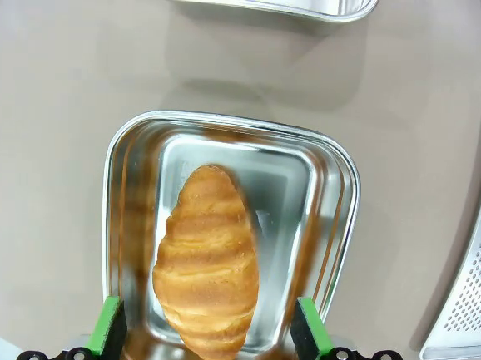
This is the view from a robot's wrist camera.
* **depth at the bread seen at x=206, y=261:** 168mm
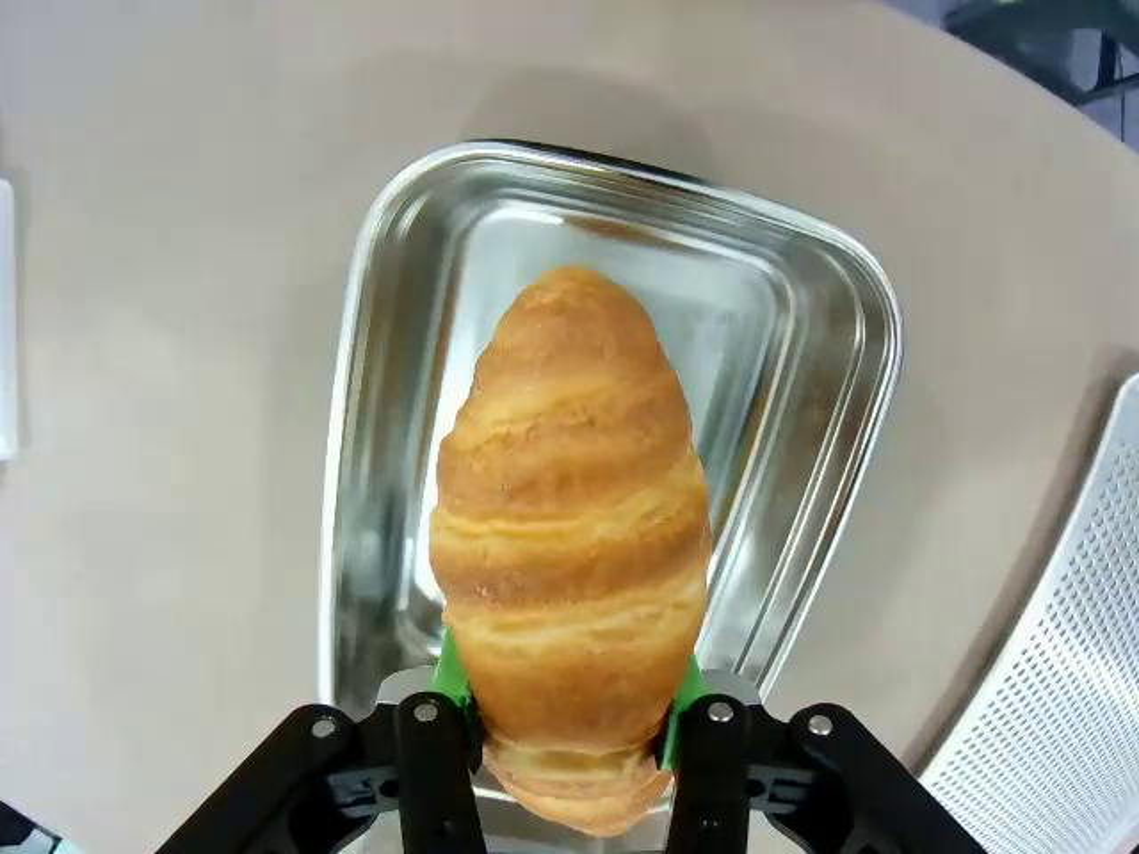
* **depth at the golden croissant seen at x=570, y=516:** 102mm
